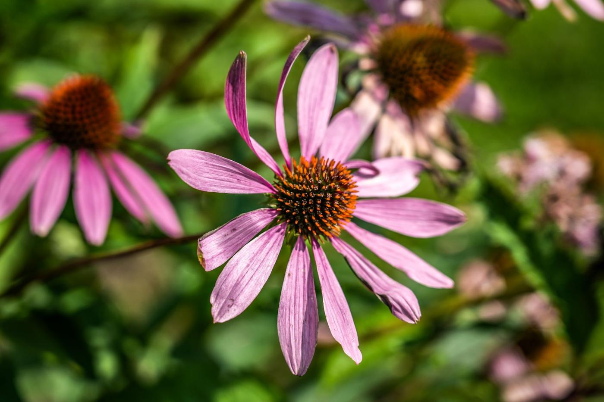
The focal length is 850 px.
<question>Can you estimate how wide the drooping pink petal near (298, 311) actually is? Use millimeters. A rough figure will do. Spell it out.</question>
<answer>Eleven millimetres</answer>
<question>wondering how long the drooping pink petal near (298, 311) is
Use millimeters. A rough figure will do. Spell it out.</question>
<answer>Thirty-eight millimetres</answer>
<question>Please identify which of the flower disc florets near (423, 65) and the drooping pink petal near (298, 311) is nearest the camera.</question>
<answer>The drooping pink petal</answer>
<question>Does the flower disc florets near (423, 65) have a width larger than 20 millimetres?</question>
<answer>Yes</answer>
